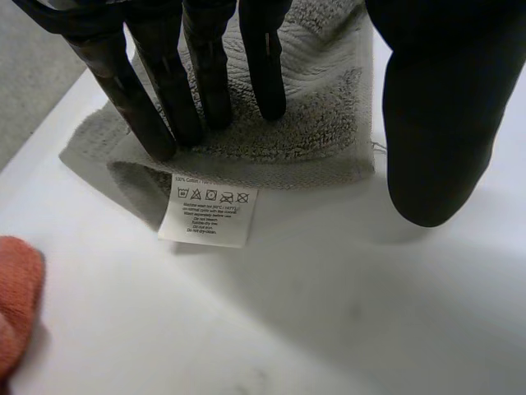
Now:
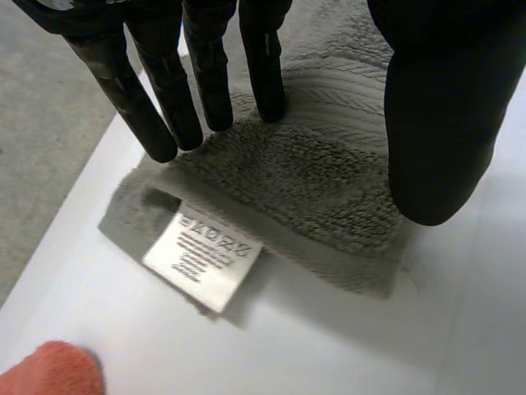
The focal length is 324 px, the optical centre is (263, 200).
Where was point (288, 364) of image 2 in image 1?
[177, 243]
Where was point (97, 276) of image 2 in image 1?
[52, 195]
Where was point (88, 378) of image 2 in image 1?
[31, 262]
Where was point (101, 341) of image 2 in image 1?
[47, 242]
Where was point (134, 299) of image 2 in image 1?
[80, 210]
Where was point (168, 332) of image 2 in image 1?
[101, 231]
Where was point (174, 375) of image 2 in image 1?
[100, 259]
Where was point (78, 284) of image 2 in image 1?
[34, 202]
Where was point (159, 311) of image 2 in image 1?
[98, 217]
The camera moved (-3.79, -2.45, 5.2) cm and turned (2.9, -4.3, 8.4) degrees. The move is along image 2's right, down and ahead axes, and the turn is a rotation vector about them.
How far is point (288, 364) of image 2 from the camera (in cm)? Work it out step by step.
Match in image 1: (177, 243)
Lens distortion: small
With the camera's turn undone = (177, 243) rotated by (-2.9, 4.3, -8.4) degrees = (210, 269)
Disparity in y = 269 − 364 = -95 px
Pixels from centre = 269 − 200 = 69 px
Depth = (focal length × move down − pixels from centre × move ahead) ÷ disparity = (324 × (-2.45) − 69 × 5.2) ÷ (-95) = (-793.8 − 358.8) ÷ (-95) = -1152.6 ÷ (-95) = 12.1 cm
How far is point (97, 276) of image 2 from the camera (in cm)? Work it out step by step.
Match in image 1: (52, 195)
Lens distortion: small
With the camera's turn undone = (52, 195) rotated by (-2.9, 4.3, -8.4) degrees = (87, 239)
Disparity in y = 239 − 276 = -37 px
Pixels from centre = 239 − 200 = 39 px
Depth = (focal length × move down − pixels from centre × move ahead) ÷ disparity = (324 × (-2.45) − 39 × 5.2) ÷ (-37) = (-793.8 − 202.8) ÷ (-37) = -996.6 ÷ (-37) = 26.9 cm
